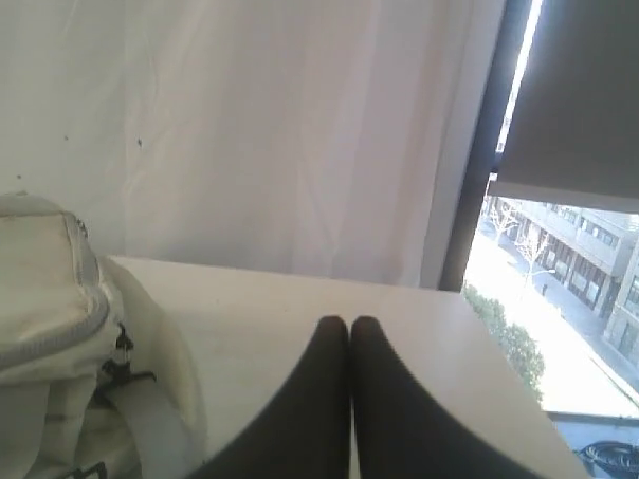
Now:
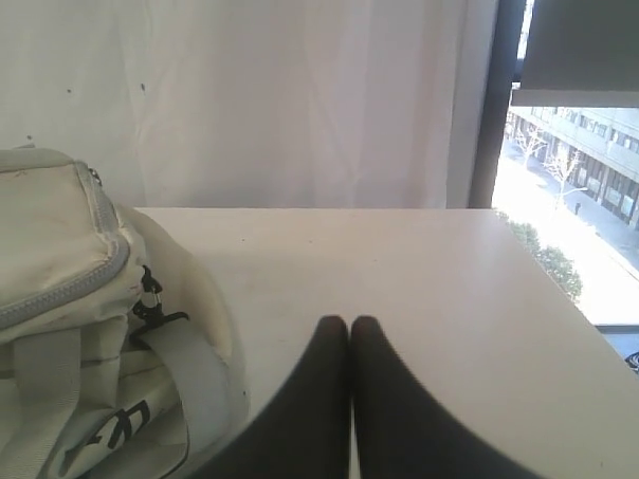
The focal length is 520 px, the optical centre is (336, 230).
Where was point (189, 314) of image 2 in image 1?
[157, 374]
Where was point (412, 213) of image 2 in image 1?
[385, 286]
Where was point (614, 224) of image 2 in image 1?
[579, 309]
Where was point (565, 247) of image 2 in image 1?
[530, 327]
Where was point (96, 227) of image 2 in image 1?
[77, 280]
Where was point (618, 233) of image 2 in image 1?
[582, 317]
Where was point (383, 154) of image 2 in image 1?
[362, 227]
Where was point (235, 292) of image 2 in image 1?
[204, 353]
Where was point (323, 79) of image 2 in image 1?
[312, 152]
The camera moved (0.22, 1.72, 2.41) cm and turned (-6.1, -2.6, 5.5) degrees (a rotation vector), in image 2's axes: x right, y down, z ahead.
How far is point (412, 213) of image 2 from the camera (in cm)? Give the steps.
Same point in image 1: (385, 286)
Lens distortion: small
Without the rotation = (385, 286) rotated by (6.1, 2.6, -5.5) degrees = (411, 225)
Parallax in y = 225 − 213 = 12 px
Pixels from centre = 225 − 230 = -5 px
Depth = (focal length × move down − pixels from centre × move ahead) ÷ parallax = (520 × 1.72 − (-5) × 2.41) ÷ 12 = (894.4 − (-12.05)) ÷ 12 = 906.45 ÷ 12 = 75.5 cm
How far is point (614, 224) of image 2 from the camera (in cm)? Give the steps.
Same point in image 1: (579, 309)
Lens distortion: small
Without the rotation = (579, 309) rotated by (6.1, 2.6, -5.5) degrees = (610, 229)
Parallax in y = 229 − 224 = 5 px, too small to triangulate
Depth by eye ≈ 136.4 cm
